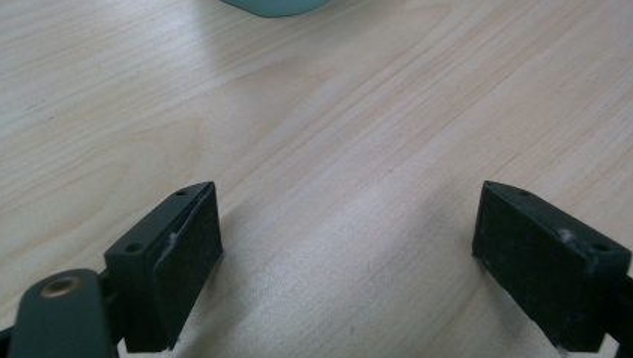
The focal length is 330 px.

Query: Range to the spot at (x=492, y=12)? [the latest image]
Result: ~16.0 cm
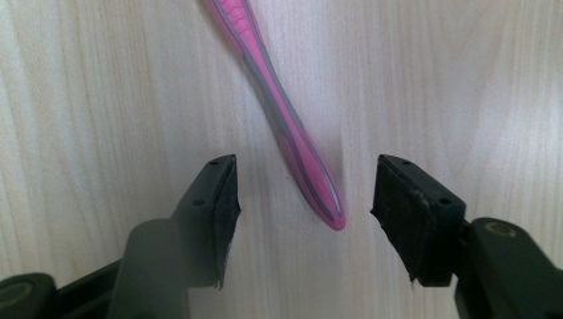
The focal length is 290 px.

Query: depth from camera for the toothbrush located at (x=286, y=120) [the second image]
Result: ~10.9 cm
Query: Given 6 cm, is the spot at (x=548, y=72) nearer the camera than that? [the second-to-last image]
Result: no
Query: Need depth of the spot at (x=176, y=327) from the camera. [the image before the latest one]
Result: ~6.7 cm
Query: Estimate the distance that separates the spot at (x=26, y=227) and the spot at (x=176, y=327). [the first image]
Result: ~8.0 cm
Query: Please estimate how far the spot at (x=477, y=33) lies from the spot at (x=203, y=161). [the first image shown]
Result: ~13.7 cm
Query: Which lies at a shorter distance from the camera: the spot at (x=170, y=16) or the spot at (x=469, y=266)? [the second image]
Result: the spot at (x=469, y=266)
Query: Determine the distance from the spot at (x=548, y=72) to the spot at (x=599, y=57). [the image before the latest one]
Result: ~2.7 cm
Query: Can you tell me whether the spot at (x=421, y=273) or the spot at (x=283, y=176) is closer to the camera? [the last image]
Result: the spot at (x=421, y=273)
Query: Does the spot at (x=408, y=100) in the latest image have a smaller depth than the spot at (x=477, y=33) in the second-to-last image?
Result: yes
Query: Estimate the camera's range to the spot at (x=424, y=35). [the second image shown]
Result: ~12.4 cm
